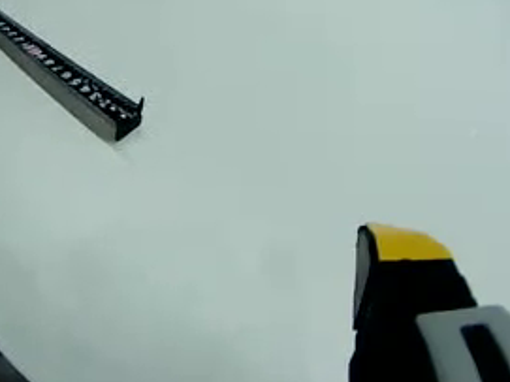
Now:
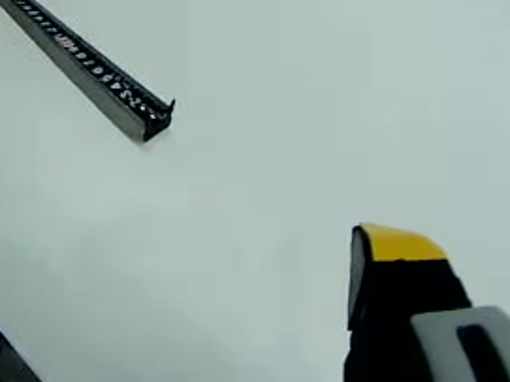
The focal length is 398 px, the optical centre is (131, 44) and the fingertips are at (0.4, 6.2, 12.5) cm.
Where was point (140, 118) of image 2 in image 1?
[110, 119]
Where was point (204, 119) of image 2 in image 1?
[178, 121]
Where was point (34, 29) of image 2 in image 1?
[3, 39]
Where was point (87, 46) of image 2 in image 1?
[54, 52]
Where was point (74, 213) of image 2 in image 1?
[54, 217]
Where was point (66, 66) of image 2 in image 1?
[36, 74]
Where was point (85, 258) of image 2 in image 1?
[70, 263]
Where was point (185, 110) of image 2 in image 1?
[157, 110]
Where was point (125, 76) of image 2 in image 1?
[93, 78]
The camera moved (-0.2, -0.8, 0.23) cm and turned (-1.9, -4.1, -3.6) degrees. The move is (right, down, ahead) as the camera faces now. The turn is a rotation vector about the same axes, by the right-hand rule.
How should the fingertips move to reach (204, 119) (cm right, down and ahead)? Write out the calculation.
Same point in image 1: (178, 121)
Lens distortion: small
Without the rotation = (178, 121) rotated by (1.9, 4.1, 3.6) degrees = (202, 112)
Shift in y = 112 - 119 = -7 px, too small to triangulate
Estimated depth ≈ 26.7 cm
Right of the camera = (x - centre x) · depth / focal length = (204 - 131) · 26.7 / 398 = 4.9 cm
Down from the camera = (y - centre y) · depth / focal length = (119 - 44) · 26.7 / 398 = 5.0 cm
Offset = (right, down, depth) - fingertips = (4.9, 5.0, 26.7) - (0.4, 6.2, 12.5) = (4.5, -1.2, 14.2) cm
Between the fingers? no
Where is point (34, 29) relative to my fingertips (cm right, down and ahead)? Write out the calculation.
Same point in image 1: (3, 39)
Lens distortion: small
Without the rotation = (3, 39) rotated by (1.9, 4.1, 3.6) degrees = (35, 19)
Shift in y = 19 - 29 = -10 px
Pixels from centre = 19 - 44 = -25 px
Depth = (focal length · move down - pixels from centre · move ahead) / shift = (398 · (-0.8) - (-25) · 0.23) / (-10) = (-318.4 - (-5.75)) / (-10) = -312.65 / (-10) = 31.3 cm
Right of the camera ≈ -7.8 cm
Down from the camera ≈ -1.2 cm
Offset = (right, down, depth) - fingertips = (-7.8, -1.2, 31.3) - (0.4, 6.2, 12.5) = (-8.2, -7.4, 18.8) cm
Between the fingers? no
